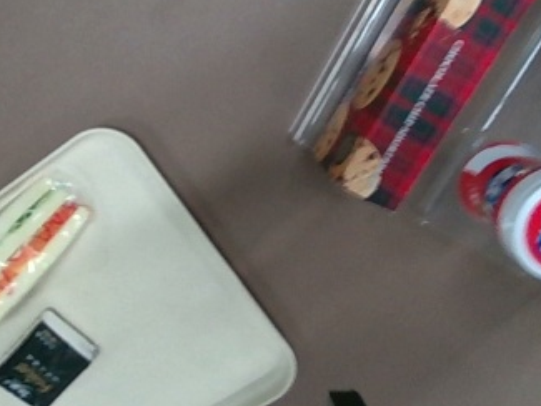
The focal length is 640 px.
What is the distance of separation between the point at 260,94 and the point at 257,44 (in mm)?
36

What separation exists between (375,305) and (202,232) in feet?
0.489

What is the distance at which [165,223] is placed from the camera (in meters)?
0.488

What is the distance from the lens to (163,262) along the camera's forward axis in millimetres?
497

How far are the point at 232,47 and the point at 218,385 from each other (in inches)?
10.73

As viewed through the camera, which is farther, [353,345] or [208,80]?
[353,345]

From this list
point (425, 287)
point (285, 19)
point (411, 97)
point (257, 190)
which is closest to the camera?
point (411, 97)

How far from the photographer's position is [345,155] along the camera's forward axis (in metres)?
0.383

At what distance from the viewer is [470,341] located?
53.6cm

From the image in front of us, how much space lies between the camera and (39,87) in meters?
0.454

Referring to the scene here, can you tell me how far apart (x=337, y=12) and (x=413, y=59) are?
116 mm

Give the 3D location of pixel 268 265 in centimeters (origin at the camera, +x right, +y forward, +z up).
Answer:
(-0.3, 50.7, -4.8)

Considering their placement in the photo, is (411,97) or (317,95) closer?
(411,97)

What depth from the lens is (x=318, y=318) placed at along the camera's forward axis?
0.522m

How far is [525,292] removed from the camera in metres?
0.526

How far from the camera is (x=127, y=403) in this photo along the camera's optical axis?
53.3cm

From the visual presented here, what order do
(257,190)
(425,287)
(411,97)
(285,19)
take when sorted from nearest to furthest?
1. (411,97)
2. (285,19)
3. (257,190)
4. (425,287)

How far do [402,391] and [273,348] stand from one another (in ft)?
0.371

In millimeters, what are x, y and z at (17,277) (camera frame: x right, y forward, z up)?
(-177, 433, -52)

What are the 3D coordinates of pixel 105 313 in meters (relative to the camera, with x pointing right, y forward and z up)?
(-0.133, 0.508, -0.089)

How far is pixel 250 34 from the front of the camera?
1.488 ft

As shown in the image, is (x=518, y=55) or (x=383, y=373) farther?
(x=383, y=373)

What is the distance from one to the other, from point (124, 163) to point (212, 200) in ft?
0.237
